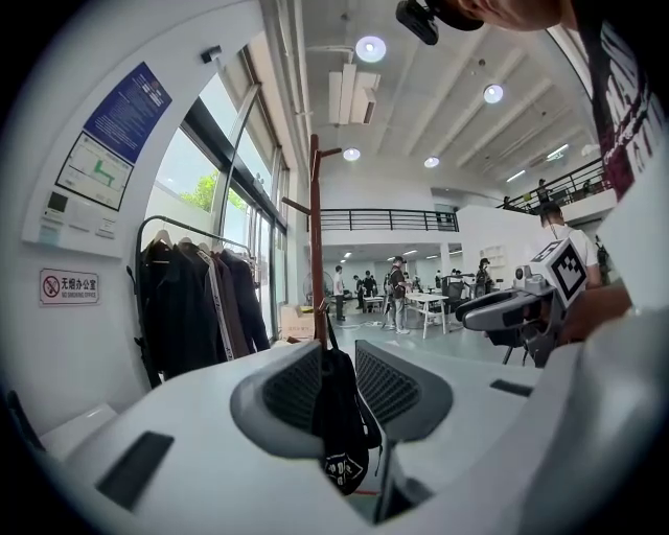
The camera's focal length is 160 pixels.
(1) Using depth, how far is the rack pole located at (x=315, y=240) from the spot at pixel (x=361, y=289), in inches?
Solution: Approx. 189.5 in
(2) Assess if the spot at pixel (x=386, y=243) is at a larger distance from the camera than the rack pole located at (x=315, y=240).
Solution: Yes
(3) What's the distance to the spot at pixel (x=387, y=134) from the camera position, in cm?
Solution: Approx. 406.4 cm
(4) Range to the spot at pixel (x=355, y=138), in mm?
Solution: Approx. 4099 mm
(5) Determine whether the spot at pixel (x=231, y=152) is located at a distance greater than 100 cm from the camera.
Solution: Yes
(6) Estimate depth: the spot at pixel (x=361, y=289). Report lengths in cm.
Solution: Approx. 507.7 cm
